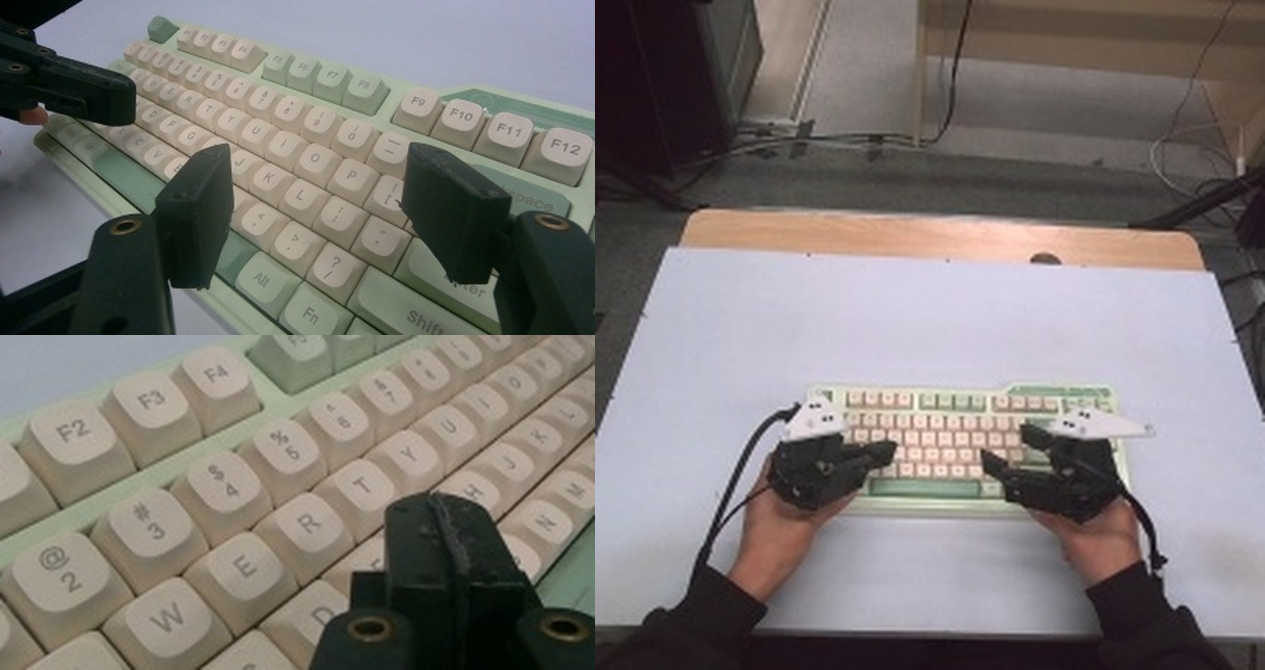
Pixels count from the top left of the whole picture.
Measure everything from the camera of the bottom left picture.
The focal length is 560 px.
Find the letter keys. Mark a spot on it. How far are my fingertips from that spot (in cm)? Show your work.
Where the fingertips would meet: pixel (423, 565), depth ≈ 11.2 cm
Letter keys: pixel (215, 573), depth ≈ 11.0 cm
Forward = object depth − fingertip depth = 11.0 − 11.2 = -0.2 cm
Right of the fingertips ≈ -4.1 cm
Down from the fingertips ≈ 0.1 cm
Total distance = √(forward² + right² + down²) = √((-0.2)² + (-4.1)² + 0.1²) = 4.1 cm
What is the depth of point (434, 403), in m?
0.164
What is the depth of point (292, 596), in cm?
12.0
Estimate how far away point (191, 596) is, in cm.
10.6
